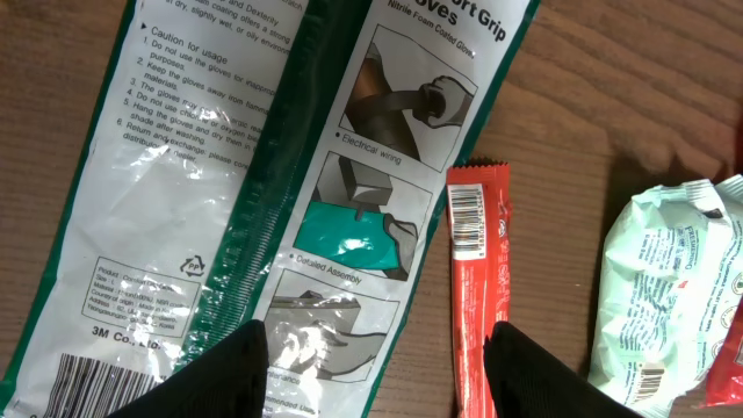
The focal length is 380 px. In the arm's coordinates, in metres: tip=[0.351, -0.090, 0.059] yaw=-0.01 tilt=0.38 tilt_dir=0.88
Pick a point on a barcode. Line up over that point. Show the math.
Barcode: pixel (651, 375)
Going straight down, the gripper lands at: (341, 275)
Offset right in the picture ≈ 0.155 m
Offset up in the picture ≈ -0.060 m
Picture right, in the arm's axes = (cos(yaw), sin(yaw)) = (cos(-0.01), sin(-0.01)) = (1.000, -0.010)
Picture up, in the arm's axes = (-sin(yaw), cos(yaw)) = (0.010, 1.000)
Move = offset right × picture right + offset up × picture up = 0.155 × (1.000, -0.010) + (-0.060) × (0.010, 1.000) = (0.154, -0.062) m
Goal = tip + move = (0.351, -0.090) + (0.154, -0.062) = (0.505, -0.152) m
Distance to move = √(0.154² + (-0.062)²) = 0.166 m
Lined up before the move (within 0.02 m)? 0.166 ≥ 0.02, so no
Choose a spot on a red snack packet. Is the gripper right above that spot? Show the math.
Red snack packet: pixel (476, 184)
Going straight down, the gripper lands at: (341, 275)
Offset right in the picture ≈ 0.059 m
Offset up in the picture ≈ 0.035 m
Picture right, in the arm's axes = (cos(yaw), sin(yaw)) = (cos(-0.01), sin(-0.01)) = (1.000, -0.010)
Picture up, in the arm's axes = (-sin(yaw), cos(yaw)) = (0.010, 1.000)
Move = offset right × picture right + offset up × picture up = 0.059 × (1.000, -0.010) + 0.035 × (0.010, 1.000) = (0.059, 0.034) m
Goal = tip + move = (0.351, -0.090) + (0.059, 0.034) = (0.410, -0.056) m
Distance to move = √(0.059² + 0.034²) = 0.068 m
Lined up (within 0.02 m)? 0.068 ≥ 0.02, so no
